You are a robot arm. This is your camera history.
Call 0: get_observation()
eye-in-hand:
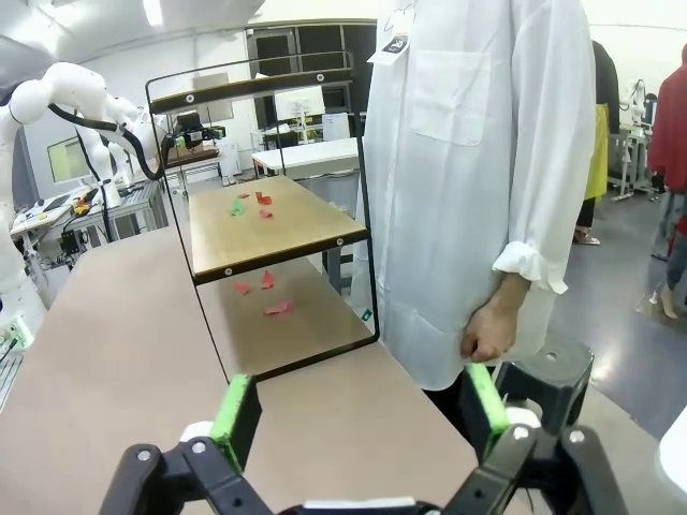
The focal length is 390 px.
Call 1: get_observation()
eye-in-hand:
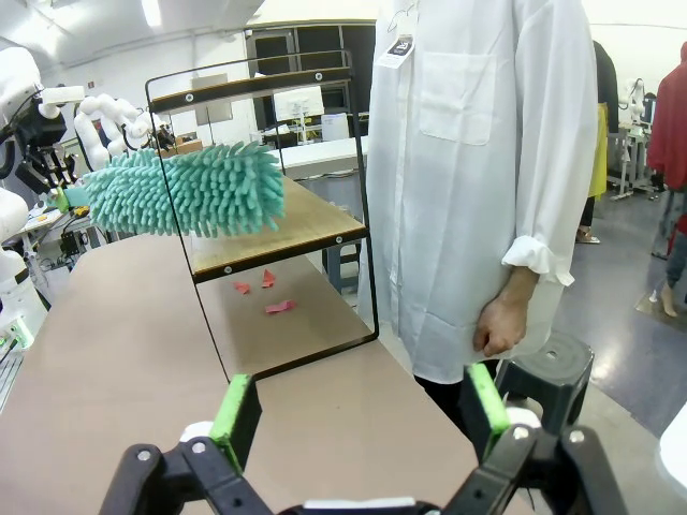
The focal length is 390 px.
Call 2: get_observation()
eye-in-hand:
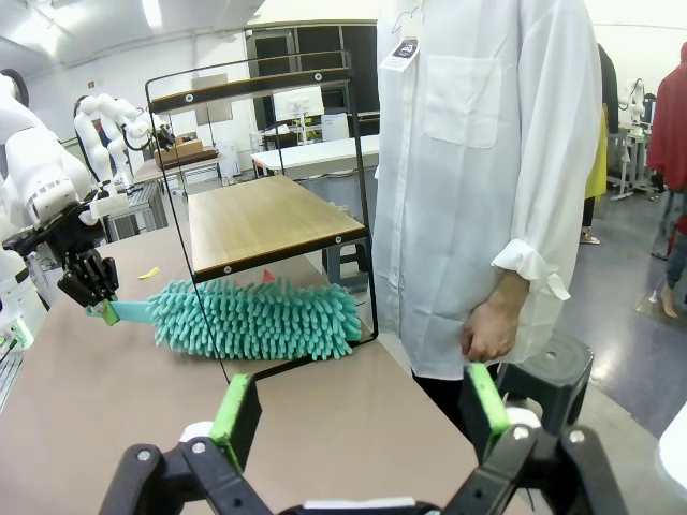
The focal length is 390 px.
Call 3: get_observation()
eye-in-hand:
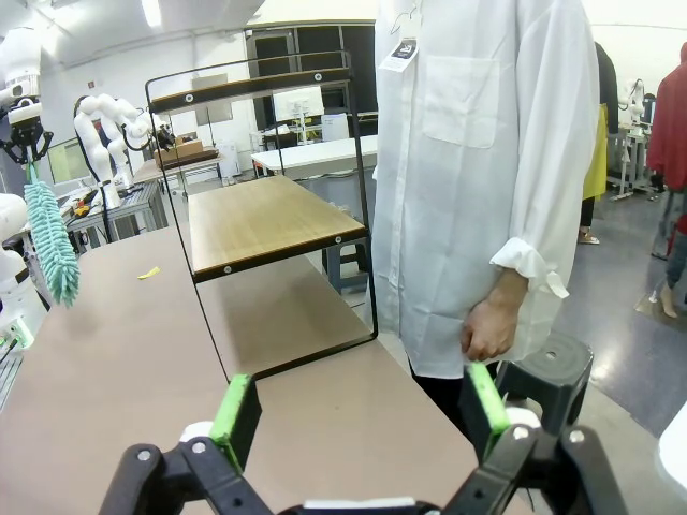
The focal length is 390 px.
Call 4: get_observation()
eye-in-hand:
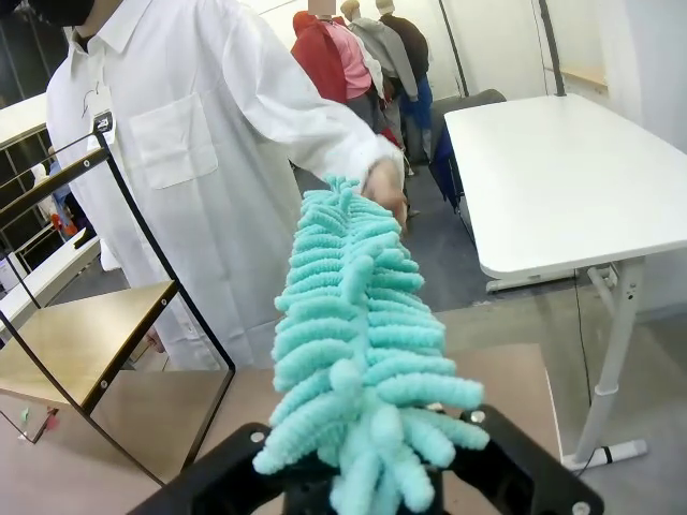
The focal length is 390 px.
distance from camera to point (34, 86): 4.49 metres
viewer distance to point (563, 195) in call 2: 0.45 metres
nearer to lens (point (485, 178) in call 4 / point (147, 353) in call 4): point (485, 178) in call 4
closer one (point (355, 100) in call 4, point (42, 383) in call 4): point (42, 383) in call 4
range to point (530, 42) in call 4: 2.74 metres
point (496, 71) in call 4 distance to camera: 2.95 metres
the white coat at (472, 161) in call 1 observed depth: 0.51 metres
